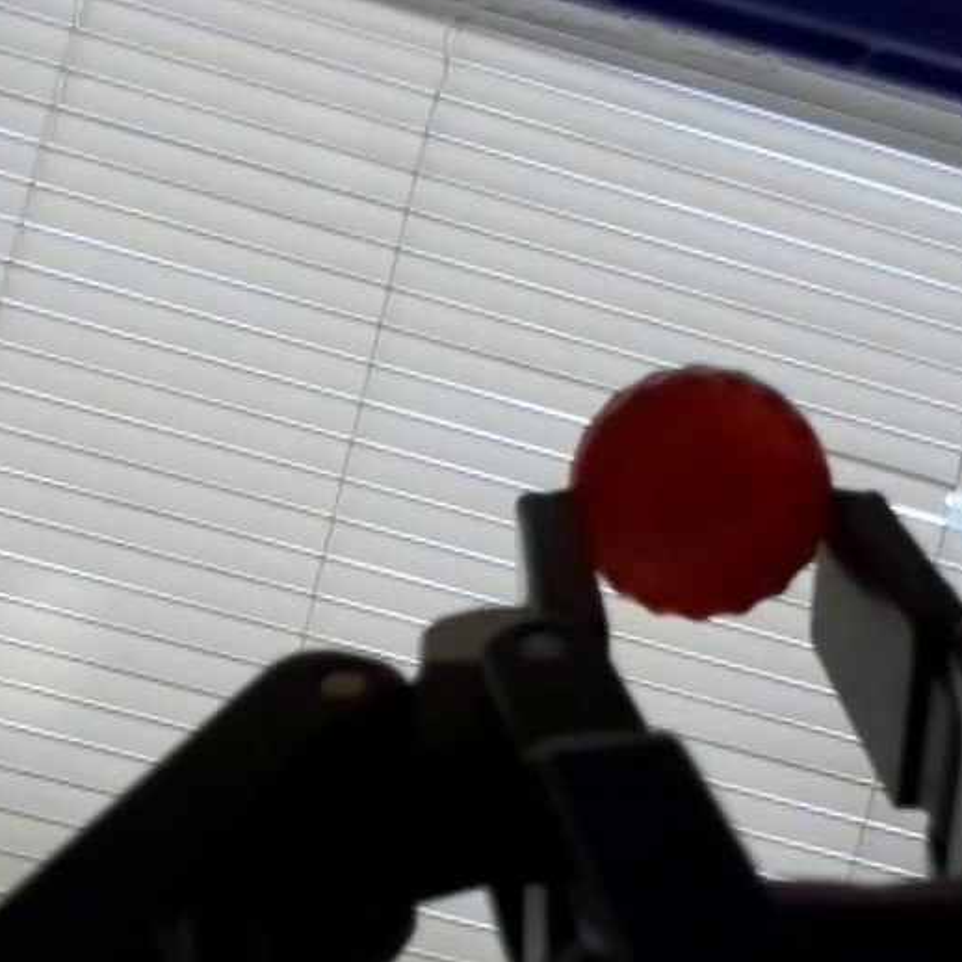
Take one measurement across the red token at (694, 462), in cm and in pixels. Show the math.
Physical span ≈ 3.0 cm
Edge pixels: (669, 371), (736, 611)
Span in pixels = sqrt((736 - 669)^2 + (611 - 371)^2) = 249 px
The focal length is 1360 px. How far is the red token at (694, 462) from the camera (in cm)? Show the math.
Distance from the camera = focal length * physical span / span in pixels = 1360 * 3.0 / 249 = 16.4 cm
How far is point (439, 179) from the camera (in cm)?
72.5
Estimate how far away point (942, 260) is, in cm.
74.4
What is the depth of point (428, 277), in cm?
72.5
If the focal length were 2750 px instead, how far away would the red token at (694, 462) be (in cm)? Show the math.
Distance from the camera = focal length * physical span / span in pixels = 2750 * 3.0 / 249 = 33.1 cm
